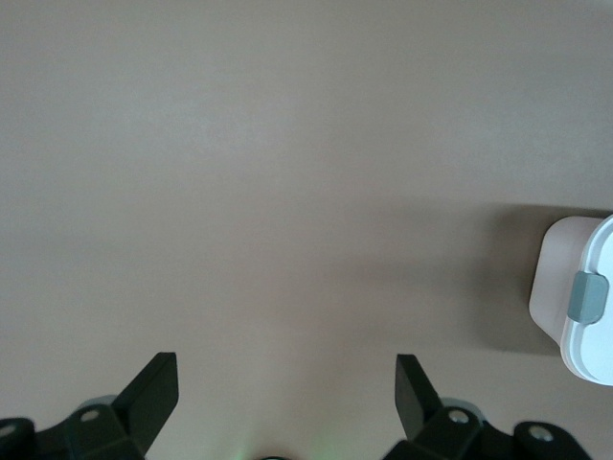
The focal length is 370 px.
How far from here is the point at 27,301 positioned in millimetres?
658

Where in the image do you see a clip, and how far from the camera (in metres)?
(585, 298), 0.466 metres

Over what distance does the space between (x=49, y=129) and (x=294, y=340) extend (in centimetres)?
53.9

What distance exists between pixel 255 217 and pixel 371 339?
0.297 m

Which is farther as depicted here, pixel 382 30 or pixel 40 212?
pixel 40 212

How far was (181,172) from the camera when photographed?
608mm

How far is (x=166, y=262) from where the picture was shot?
63.8cm

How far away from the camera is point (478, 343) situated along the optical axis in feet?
2.149

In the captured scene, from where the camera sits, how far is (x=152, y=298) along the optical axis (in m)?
0.652

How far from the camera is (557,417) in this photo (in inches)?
26.77

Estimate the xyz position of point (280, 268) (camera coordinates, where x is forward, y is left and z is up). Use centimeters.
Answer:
(63.6, 5.0, -5.9)

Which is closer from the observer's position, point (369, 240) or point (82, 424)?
point (82, 424)

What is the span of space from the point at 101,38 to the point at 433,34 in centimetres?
51.1

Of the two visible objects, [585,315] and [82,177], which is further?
[82,177]

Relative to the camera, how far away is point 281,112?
586 mm

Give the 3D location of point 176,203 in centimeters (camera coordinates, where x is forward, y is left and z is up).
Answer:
(61.8, 22.1, 5.1)

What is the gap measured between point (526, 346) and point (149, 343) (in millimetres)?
675

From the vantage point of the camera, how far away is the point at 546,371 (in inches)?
26.10
